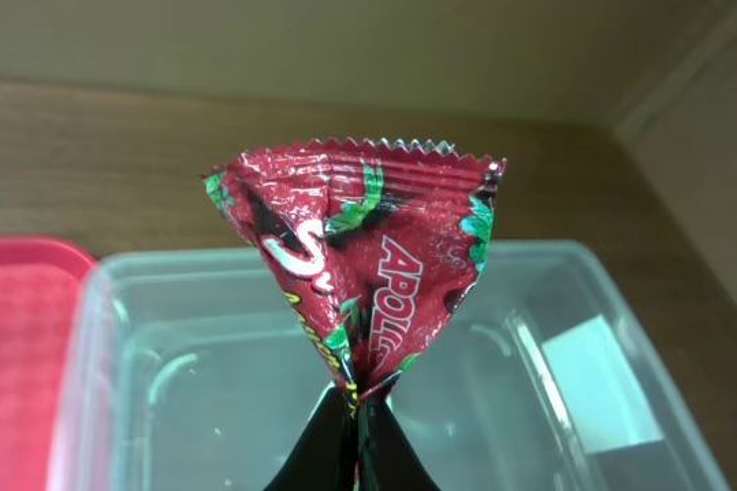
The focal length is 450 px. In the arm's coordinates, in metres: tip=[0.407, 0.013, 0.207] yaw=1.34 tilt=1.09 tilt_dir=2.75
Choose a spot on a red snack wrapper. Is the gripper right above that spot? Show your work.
Red snack wrapper: at (364, 214)
Spot straight below the gripper: (351, 407)
Offset right in the image ≈ -0.007 m (as if seen from straight overhead; perspective puts the point's pixel right of the landing spot)
Offset up in the image ≈ 0.029 m
Image right, in the arm's axes = (cos(yaw), sin(yaw)) = (cos(1.34), sin(1.34)) = (0.229, 0.973)
Image up, in the arm's axes = (-sin(yaw), cos(yaw)) = (-0.973, 0.229)
Move = offset right · image right + offset up · image up = -0.007 · (0.229, 0.973) + 0.029 · (-0.973, 0.229) = (-0.030, 0.000) m
Target = tip + move = (0.407, 0.013) + (-0.030, 0.000) = (0.377, 0.013) m
Length of the move = √((-0.030)² + 0.000²) = 0.030 m
Lined up (within 0.02 m)? 0.030 ≥ 0.02, so no
